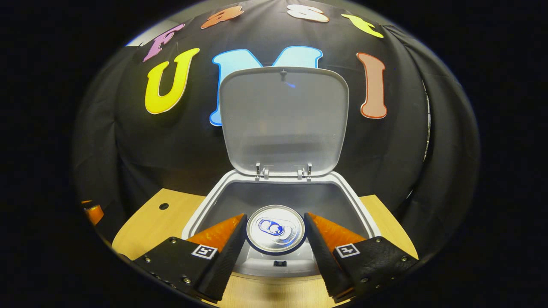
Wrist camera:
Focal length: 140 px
Input: Depth of the surface at (385, 138) from the viewer in millimetres? Number only.
Output: 398
Input: Depth of the surface at (172, 126) from the viewer in millimetres? Number only.
Output: 386
Input: Depth of the surface at (302, 186) from the viewer in millimetres? Number only.
Output: 236
Input: Depth of the surface at (186, 205) from the viewer in millimetres? Number only.
Output: 461
Input: Depth of the surface at (317, 66) from the viewer in millimetres? Number only.
Output: 300
Input: Depth of the surface at (193, 119) from the viewer in millimetres? Number only.
Output: 378
